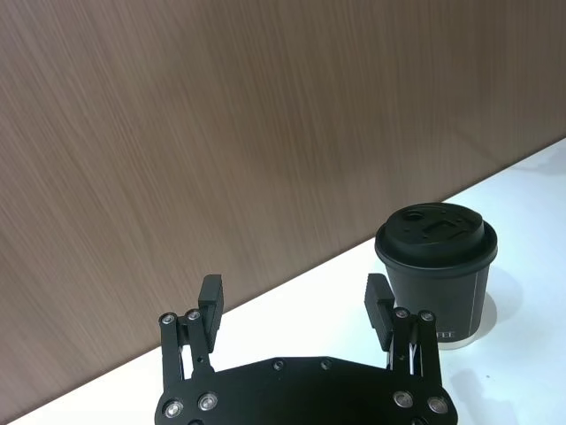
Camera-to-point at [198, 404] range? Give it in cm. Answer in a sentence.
The point at [198, 404] sits 11.7 cm from the camera.
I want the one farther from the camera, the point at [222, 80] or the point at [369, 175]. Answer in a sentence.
Between the point at [222, 80] and the point at [369, 175], the more distant from the lens is the point at [369, 175].
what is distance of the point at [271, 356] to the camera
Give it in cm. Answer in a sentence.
Looking through the camera, the point at [271, 356] is about 34.2 cm away.
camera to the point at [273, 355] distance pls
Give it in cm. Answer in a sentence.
The point at [273, 355] sits 34.1 cm from the camera.
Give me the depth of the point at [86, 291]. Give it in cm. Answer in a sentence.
The depth at the point at [86, 291] is 34.3 cm.
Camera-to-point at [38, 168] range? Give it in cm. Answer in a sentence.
The range from the camera to the point at [38, 168] is 29.6 cm.
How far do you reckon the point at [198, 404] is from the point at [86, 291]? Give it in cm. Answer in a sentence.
The vector from the point at [198, 404] to the point at [86, 291] has a length of 28.1 cm.
